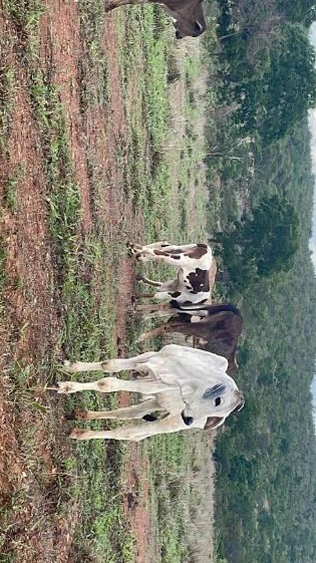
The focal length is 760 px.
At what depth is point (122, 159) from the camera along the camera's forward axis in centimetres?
1318

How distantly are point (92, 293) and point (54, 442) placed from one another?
8.95 feet

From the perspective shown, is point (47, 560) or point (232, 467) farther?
point (232, 467)

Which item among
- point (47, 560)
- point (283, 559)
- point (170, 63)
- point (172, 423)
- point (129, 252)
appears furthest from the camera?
point (283, 559)

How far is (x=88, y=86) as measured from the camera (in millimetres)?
11092

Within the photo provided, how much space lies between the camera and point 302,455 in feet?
99.3

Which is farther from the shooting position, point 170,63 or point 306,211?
point 306,211

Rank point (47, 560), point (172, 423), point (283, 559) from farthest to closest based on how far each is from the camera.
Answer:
point (283, 559) > point (172, 423) > point (47, 560)

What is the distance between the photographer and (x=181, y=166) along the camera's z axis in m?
18.9

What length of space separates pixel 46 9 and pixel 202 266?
15.5 ft

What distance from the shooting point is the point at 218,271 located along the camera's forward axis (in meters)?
21.2

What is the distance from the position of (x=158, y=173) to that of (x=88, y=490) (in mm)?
8091

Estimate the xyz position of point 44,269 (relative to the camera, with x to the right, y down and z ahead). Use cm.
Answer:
(-129, -14, 861)

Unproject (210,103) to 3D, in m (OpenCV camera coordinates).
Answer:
(1.52, -5.18, 22.26)

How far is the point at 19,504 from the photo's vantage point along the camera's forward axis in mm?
6847

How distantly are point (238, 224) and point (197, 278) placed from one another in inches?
368

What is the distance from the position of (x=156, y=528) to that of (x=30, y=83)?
8.52 metres

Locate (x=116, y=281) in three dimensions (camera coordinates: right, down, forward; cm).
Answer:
(-65, 0, 1209)

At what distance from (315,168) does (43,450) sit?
173 feet

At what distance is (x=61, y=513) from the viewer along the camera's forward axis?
26.9ft

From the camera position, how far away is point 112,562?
1006cm

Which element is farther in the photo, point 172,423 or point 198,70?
point 198,70

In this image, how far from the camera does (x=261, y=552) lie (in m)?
23.7
